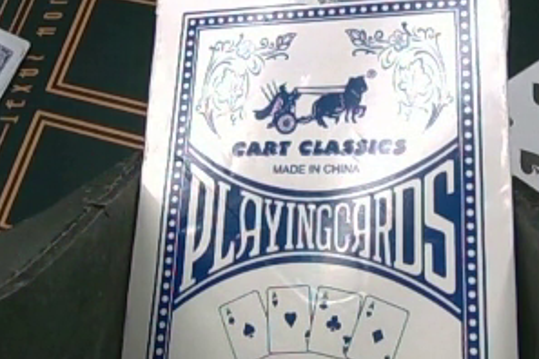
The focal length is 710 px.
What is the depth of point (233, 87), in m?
0.129
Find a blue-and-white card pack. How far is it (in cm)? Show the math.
Position in the image: (323, 356)
Endpoints: (137, 241), (510, 241)
Apparent size = 510 - 137 = 373 px
Physical size ~ 5.5 cm
Distance = focal length * physical size / apparent size = 710 * 5.5 / 373 = 10.5 cm
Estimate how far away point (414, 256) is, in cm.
9.6
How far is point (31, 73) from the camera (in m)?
0.454
